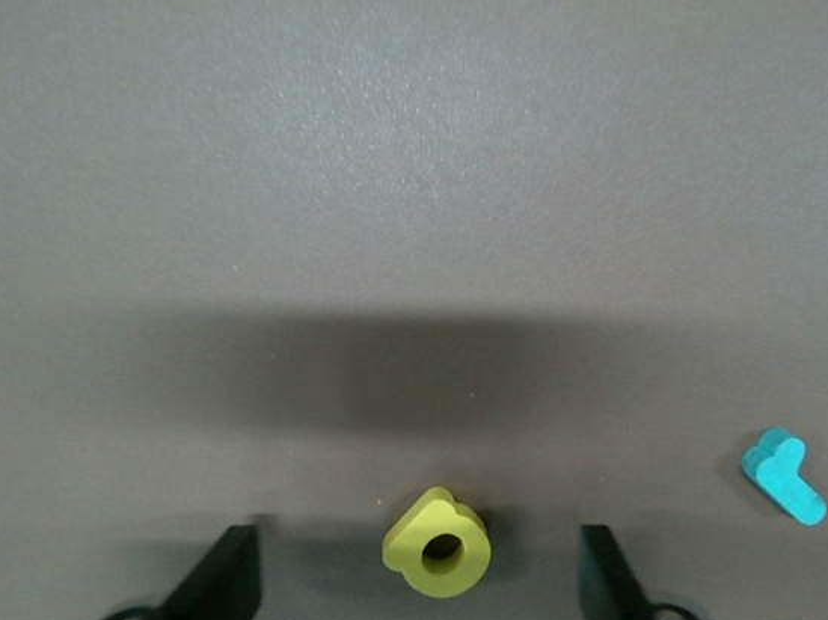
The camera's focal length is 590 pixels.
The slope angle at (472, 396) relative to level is 0 deg.
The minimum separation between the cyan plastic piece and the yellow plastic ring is 3 in.
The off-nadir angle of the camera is 7 deg.
